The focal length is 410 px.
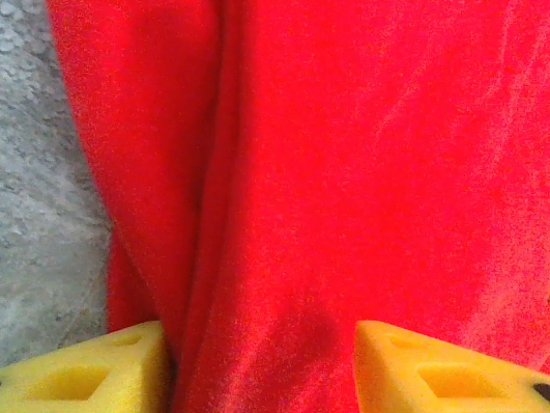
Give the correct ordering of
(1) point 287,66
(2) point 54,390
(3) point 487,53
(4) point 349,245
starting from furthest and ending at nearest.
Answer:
(3) point 487,53
(4) point 349,245
(1) point 287,66
(2) point 54,390

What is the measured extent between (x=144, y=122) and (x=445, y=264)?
0.11 metres

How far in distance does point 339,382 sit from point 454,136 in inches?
3.29

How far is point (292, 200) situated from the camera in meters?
0.10

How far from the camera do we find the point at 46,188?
0.252ft

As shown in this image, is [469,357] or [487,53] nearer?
[469,357]

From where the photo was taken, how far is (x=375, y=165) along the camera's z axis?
0.377 feet

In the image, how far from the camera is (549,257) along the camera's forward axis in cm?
18.5

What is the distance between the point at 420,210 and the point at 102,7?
0.10 metres

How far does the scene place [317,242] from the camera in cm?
10.3

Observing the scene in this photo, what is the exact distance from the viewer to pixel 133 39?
0.250 ft

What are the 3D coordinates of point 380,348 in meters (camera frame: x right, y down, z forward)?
(0.020, 0.027, 0.078)

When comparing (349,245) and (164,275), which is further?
(349,245)

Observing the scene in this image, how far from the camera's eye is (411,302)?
131 mm

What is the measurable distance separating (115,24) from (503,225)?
5.82 inches

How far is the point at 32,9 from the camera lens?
0.235 feet

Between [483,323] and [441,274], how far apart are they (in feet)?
0.13

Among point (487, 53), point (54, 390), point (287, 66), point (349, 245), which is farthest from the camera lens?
point (487, 53)

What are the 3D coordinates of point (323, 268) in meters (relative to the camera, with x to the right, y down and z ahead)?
(0.012, 0.016, 0.106)

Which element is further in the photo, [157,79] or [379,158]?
[379,158]

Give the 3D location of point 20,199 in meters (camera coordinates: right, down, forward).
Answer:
(-0.048, -0.001, 0.075)

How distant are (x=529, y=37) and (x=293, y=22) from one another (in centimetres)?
11.1

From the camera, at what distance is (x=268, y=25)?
0.09 m
